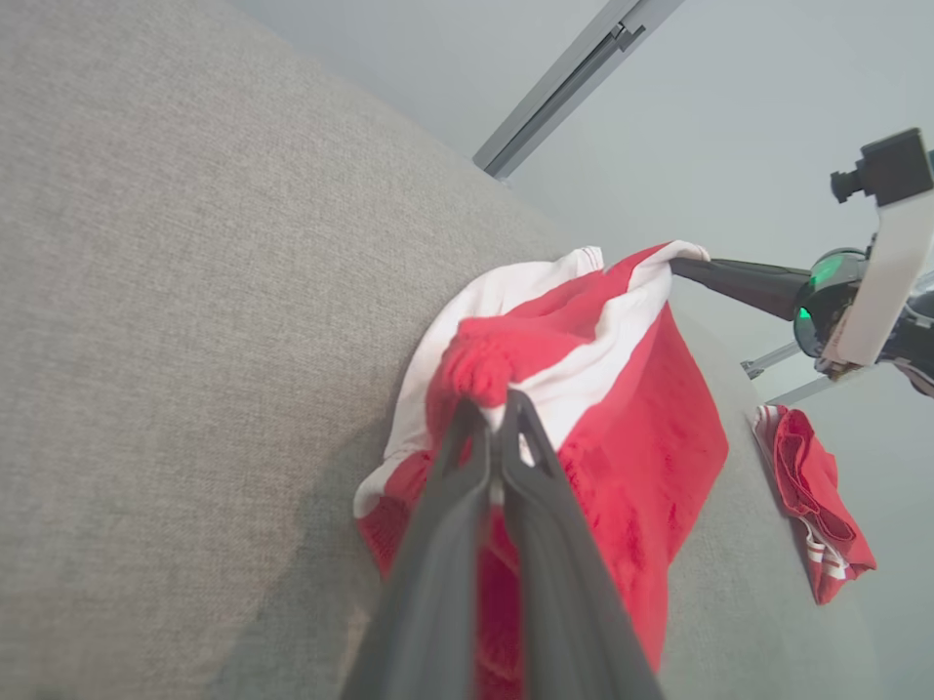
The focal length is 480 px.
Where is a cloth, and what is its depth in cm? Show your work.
Pixel: (805, 469)
Edges: (783, 406), (846, 582)
Apparent span = sqrt((846 - 783)^2 + (582 - 406)^2) = 187 px
Physical span ≈ 16.8 cm
Distance from the camera = focal length * physical span / apparent span = 480 * 16.8 / 187 = 43.1 cm
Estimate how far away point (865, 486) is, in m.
1.155
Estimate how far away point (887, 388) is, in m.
1.116
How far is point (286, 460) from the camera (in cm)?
14.6
